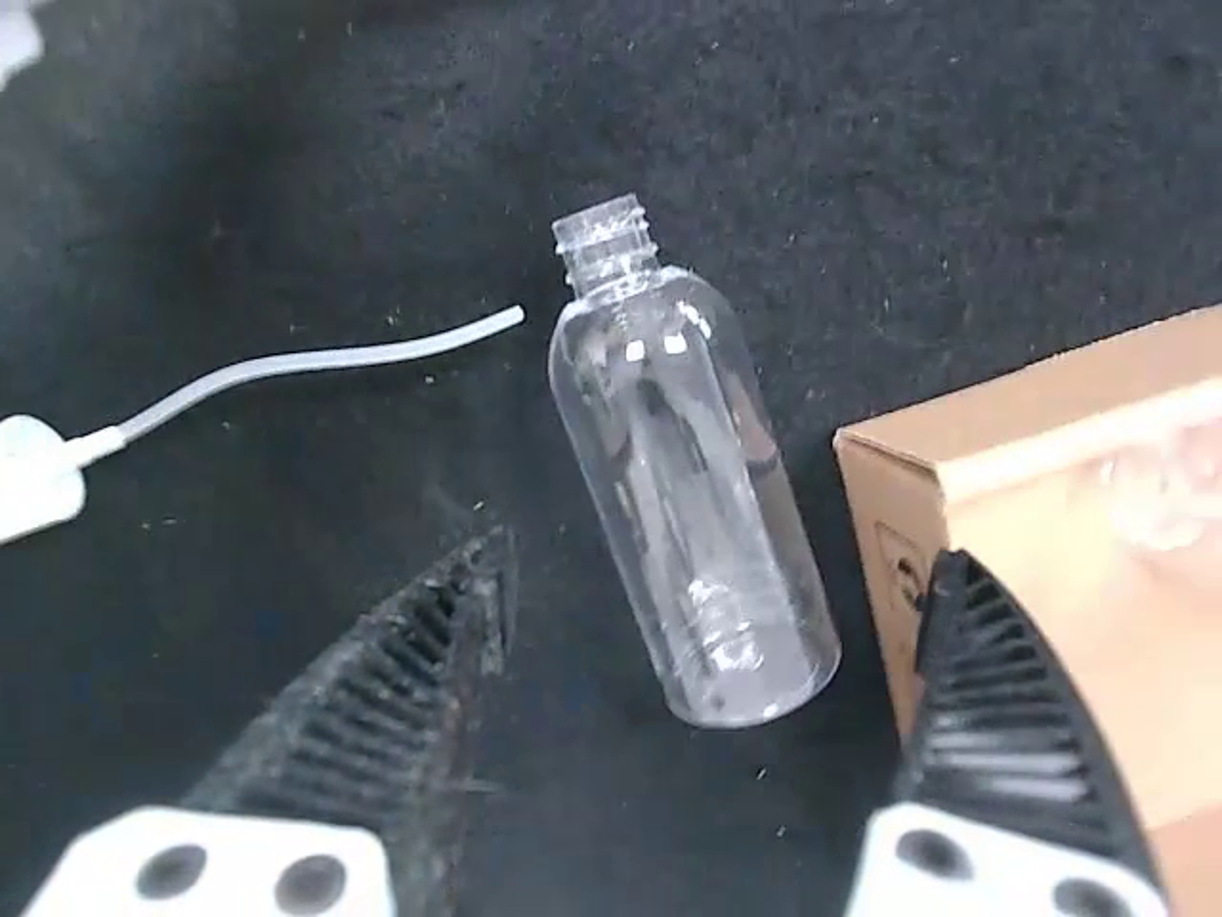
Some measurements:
### Which is horizontally closer to the image's right edge, the white cap at (35, 476) or the bare-necked bottle at (688, 518)?
the bare-necked bottle

### Which side should I shove the white cap at (35, 476) from, right or left, so it slides out of the frame across the more distant side edge?
left

